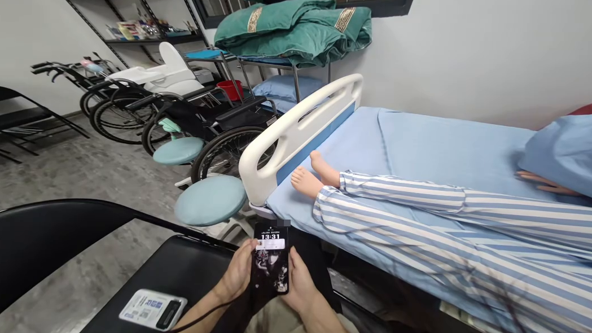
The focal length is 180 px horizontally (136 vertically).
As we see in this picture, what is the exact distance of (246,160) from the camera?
0.441 m

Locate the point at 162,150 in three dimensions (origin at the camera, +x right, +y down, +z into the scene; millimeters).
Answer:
(-775, -124, 1030)

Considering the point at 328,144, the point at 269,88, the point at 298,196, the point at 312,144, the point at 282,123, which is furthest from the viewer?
the point at 269,88

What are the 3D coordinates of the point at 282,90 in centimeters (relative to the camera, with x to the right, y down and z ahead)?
(-10.7, -78.7, 131.6)

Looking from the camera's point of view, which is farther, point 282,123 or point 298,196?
point 298,196

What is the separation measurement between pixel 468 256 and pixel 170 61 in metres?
1.849

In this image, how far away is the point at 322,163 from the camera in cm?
52.5

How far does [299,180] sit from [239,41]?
1271mm

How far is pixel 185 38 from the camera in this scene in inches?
63.31

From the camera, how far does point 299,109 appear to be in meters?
0.507

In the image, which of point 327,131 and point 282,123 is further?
point 327,131

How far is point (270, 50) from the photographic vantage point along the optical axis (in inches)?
36.74

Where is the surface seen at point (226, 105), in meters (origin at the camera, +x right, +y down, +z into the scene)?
(-0.550, -0.634, 1.347)

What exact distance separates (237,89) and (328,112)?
1285 millimetres

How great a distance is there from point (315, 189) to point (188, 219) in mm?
513

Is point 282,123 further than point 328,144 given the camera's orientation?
No

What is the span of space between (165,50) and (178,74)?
9.73 inches

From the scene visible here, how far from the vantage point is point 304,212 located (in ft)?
1.820

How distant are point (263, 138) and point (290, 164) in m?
0.192

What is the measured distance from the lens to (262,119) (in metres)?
1.260

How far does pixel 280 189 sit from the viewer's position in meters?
0.598

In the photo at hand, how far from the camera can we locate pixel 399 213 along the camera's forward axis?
52.8 centimetres

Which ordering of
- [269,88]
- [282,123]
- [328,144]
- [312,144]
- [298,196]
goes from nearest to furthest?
[282,123] < [298,196] < [312,144] < [328,144] < [269,88]
